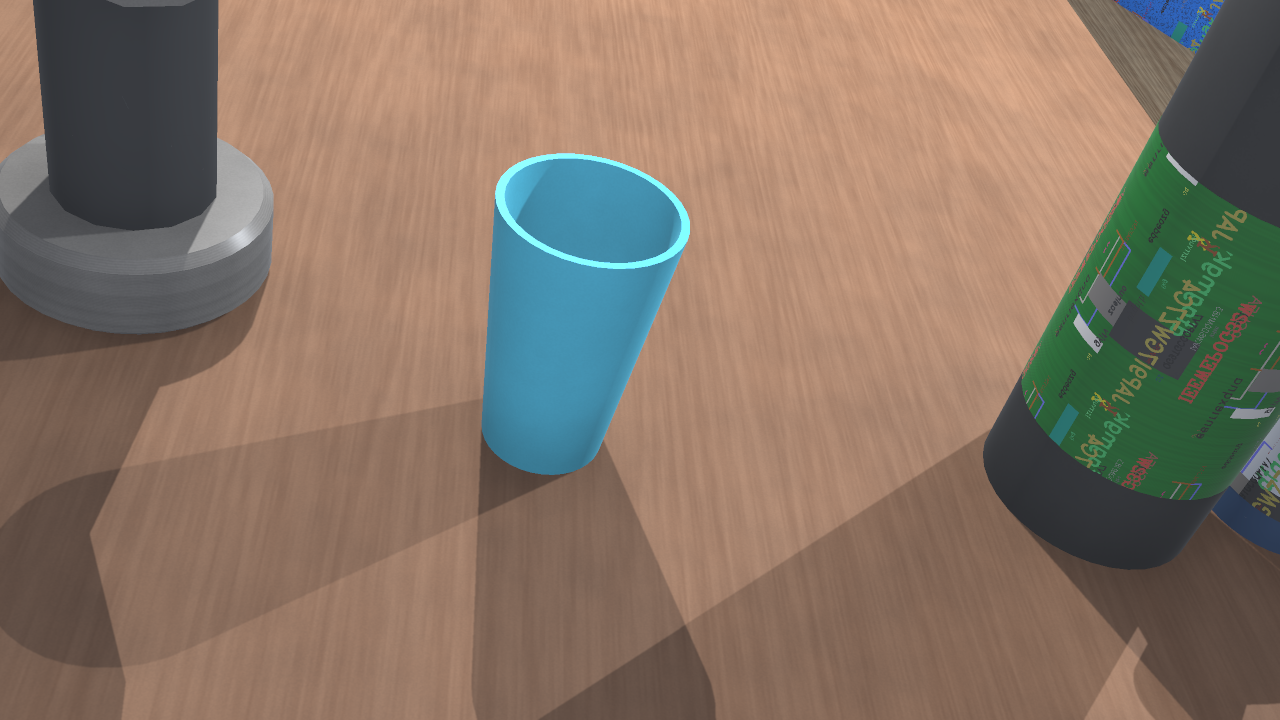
> What depth does the camera see the spot at x=1095, y=337 at?
A. 46 cm B. 21 cm
A
> Tell me the distance from the camera to the spot at x=255, y=241.
A. 17 cm B. 10 cm C. 48 cm D. 29 cm
C
> Checking: how far is the cup at x=571, y=304 from my camera right now?
A. 426 cm B. 40 cm C. 194 cm D. 89 cm
B
> What's the camera depth reading for the spot at x=835, y=214?
A. 65 cm B. 41 cm C. 26 cm
A
> Compare the depth of the spot at x=1111, y=261 and the spot at x=30, y=664; which is closer to the camera?
A. the spot at x=1111, y=261 B. the spot at x=30, y=664
B
